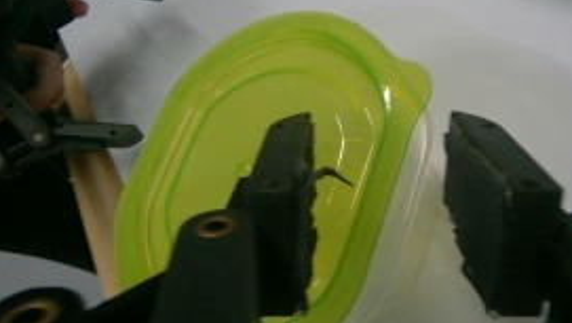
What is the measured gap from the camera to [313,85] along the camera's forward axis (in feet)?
0.425

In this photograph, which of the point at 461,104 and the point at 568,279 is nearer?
the point at 568,279

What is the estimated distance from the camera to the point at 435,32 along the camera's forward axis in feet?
0.599

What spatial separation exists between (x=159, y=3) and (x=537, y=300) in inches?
13.17

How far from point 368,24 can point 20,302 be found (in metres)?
0.182

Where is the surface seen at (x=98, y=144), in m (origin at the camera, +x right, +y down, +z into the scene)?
(-0.100, -0.010, 0.261)

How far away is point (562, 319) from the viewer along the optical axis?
6.6 cm

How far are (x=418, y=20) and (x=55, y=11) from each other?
0.212 m

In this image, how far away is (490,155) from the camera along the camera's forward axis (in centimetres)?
7.8

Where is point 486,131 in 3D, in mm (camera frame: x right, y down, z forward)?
(40, -6, 88)

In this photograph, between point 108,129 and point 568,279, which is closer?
point 568,279

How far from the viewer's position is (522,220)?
6.9 centimetres

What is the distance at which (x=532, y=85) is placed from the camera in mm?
149

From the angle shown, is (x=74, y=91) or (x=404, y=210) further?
(x=74, y=91)

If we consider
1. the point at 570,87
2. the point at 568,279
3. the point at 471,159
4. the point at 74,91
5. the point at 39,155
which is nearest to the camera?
the point at 568,279

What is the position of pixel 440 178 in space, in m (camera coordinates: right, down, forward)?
(0.056, 0.006, 0.161)

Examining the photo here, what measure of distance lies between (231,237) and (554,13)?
148 mm

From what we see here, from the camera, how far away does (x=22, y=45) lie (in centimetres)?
29.9

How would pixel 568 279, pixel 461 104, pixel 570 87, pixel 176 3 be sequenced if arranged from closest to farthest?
pixel 568 279, pixel 570 87, pixel 461 104, pixel 176 3

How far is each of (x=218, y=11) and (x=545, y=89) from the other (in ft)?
0.689

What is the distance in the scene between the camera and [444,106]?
16.9 centimetres

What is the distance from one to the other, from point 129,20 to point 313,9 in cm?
18.8

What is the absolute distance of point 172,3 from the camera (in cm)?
33.4
